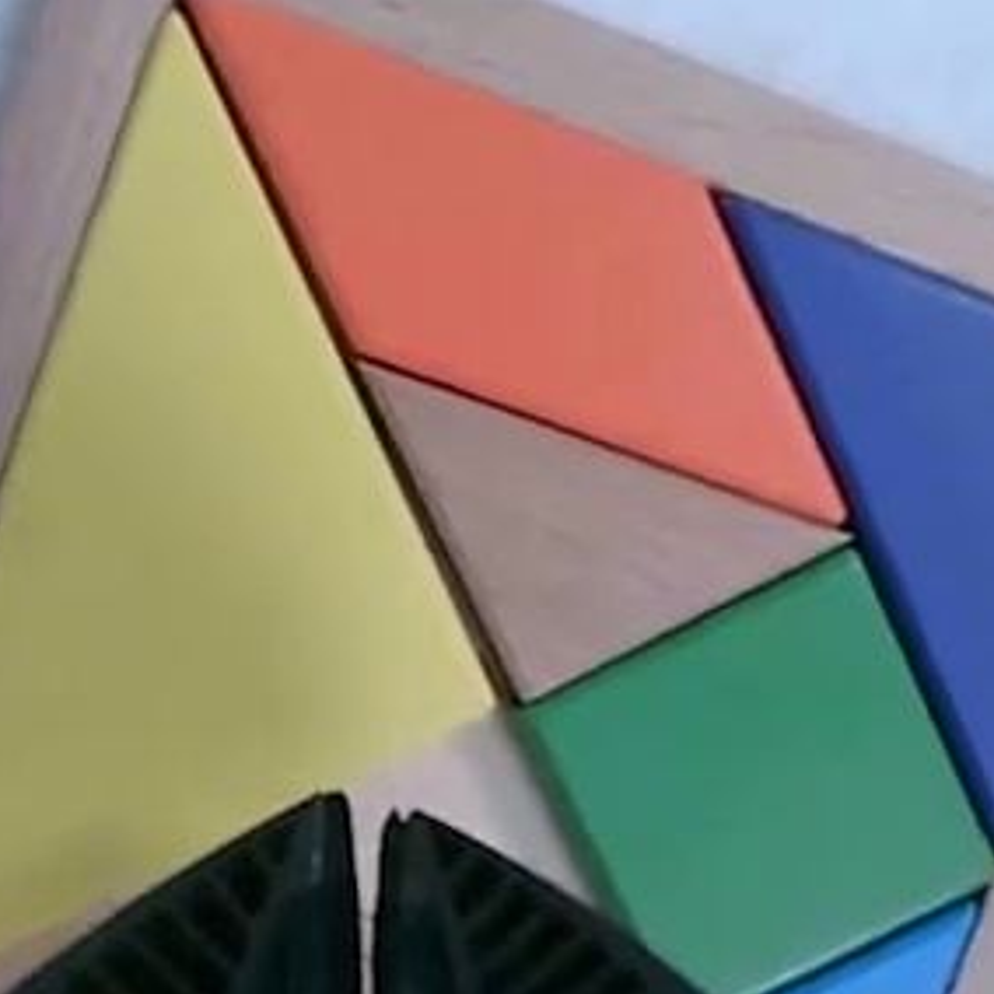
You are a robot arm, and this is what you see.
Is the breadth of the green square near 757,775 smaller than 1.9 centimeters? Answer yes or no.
No
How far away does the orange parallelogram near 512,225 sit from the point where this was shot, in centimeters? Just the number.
15.0
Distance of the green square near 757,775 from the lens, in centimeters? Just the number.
15.3
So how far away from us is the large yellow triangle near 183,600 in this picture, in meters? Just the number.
0.152
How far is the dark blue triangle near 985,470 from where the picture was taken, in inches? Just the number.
6.1
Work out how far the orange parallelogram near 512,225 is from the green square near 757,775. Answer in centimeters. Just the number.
5.8
